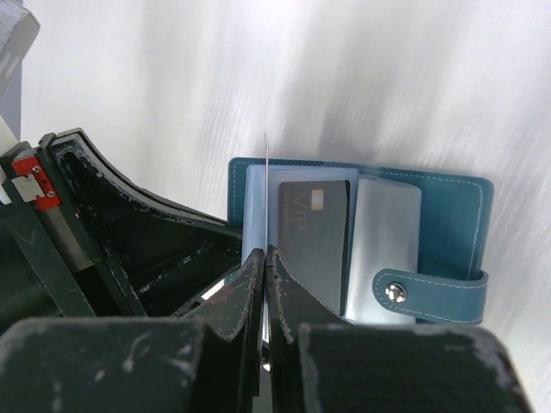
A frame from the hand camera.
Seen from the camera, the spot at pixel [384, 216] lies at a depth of 0.180 metres.
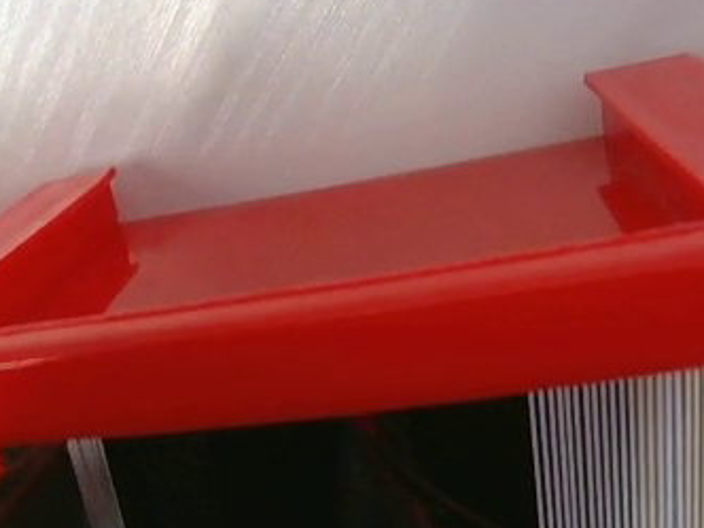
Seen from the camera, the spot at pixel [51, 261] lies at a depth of 0.119 metres.
